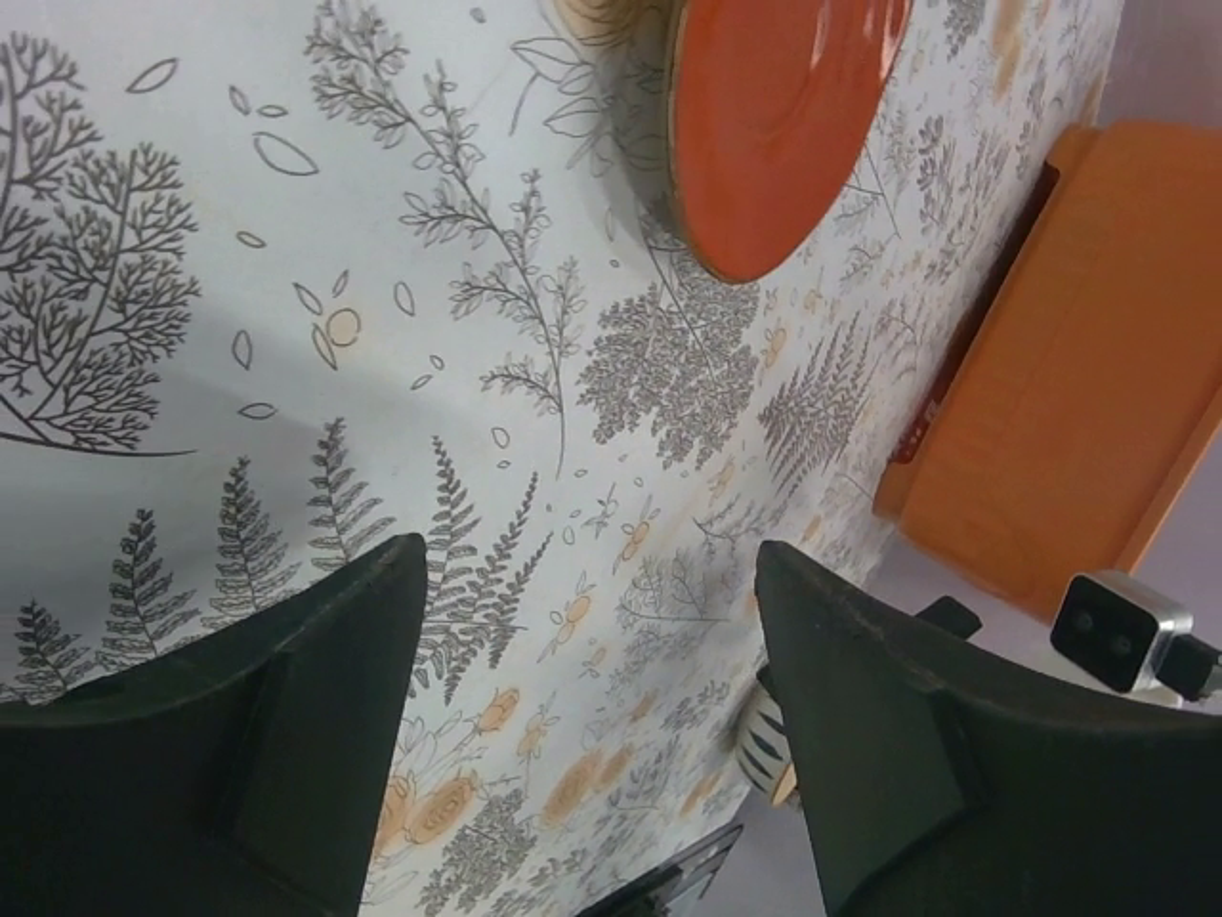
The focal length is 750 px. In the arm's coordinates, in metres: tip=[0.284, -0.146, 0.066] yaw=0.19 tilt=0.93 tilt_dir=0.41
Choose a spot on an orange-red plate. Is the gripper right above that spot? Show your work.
Orange-red plate: pixel (778, 81)
Going straight down, the gripper lands at: (426, 461)
Gap right in the picture ≈ 0.113 m
Gap up in the picture ≈ 0.062 m
Picture right, in the arm's axes = (cos(yaw), sin(yaw)) = (cos(0.19), sin(0.19)) = (0.982, 0.189)
Picture up, in the arm's axes = (-sin(yaw), cos(yaw)) = (-0.189, 0.982)
Move = gap right * picture right + gap up * picture up = 0.113 * (0.982, 0.189) + 0.062 * (-0.189, 0.982) = (0.099, 0.082) m
Target = tip + move = (0.284, -0.146) + (0.099, 0.082) = (0.383, -0.064) m
Length of the move = sqrt(0.099^2 + 0.082^2) = 0.129 m
Lined up (within 0.02 m)? 0.129 >= 0.02, so no
